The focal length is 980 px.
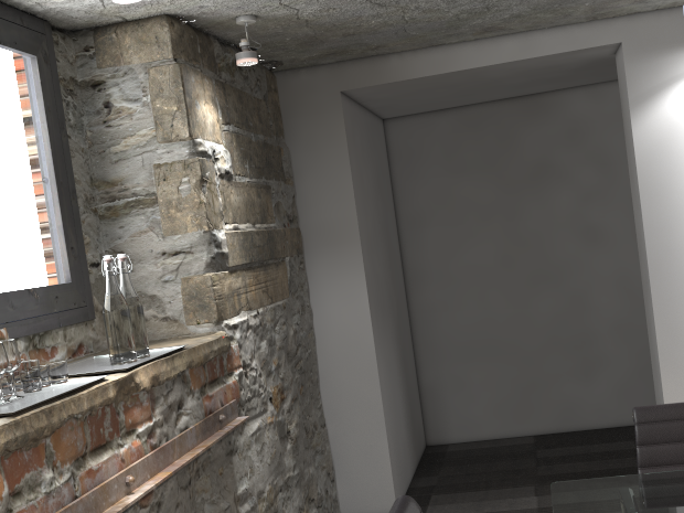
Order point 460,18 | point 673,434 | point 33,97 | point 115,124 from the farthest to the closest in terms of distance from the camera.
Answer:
1. point 460,18
2. point 115,124
3. point 33,97
4. point 673,434

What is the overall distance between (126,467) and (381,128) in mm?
3700

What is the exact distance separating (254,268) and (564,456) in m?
2.35

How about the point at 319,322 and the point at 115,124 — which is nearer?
the point at 115,124

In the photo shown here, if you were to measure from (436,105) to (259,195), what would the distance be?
6.33 feet

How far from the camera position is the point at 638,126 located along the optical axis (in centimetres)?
435

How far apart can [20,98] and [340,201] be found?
73.8 inches

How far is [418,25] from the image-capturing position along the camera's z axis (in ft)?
13.2

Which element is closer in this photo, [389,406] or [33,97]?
[33,97]

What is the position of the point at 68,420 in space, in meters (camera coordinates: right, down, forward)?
(-0.60, 0.36, 2.17)

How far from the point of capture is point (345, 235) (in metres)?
4.62

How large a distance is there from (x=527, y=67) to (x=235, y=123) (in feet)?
5.31

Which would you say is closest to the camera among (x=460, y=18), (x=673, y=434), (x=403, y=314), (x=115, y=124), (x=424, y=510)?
(x=673, y=434)

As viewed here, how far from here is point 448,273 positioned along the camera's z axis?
5898mm

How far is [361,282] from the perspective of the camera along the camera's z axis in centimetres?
461

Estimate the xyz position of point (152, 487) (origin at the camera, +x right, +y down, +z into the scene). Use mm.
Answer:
(-469, 573, 2433)

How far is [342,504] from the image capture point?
15.3 feet

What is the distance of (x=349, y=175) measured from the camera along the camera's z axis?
460 cm

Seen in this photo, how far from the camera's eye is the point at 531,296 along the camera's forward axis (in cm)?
581

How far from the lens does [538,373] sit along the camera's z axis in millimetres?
5823

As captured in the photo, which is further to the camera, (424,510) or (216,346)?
(424,510)

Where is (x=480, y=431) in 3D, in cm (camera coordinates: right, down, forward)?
(85, 107, 590)

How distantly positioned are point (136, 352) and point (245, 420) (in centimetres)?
63
